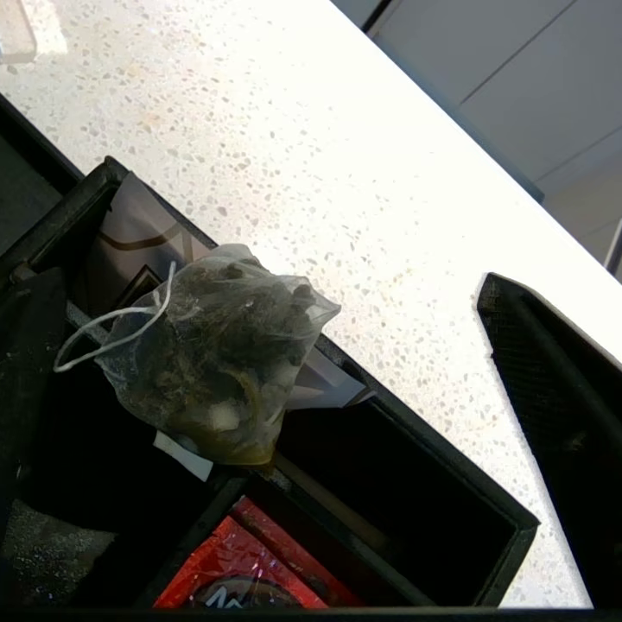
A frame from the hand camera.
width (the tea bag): 0.040 m
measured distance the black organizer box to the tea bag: 0.111 m
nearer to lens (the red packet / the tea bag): The tea bag
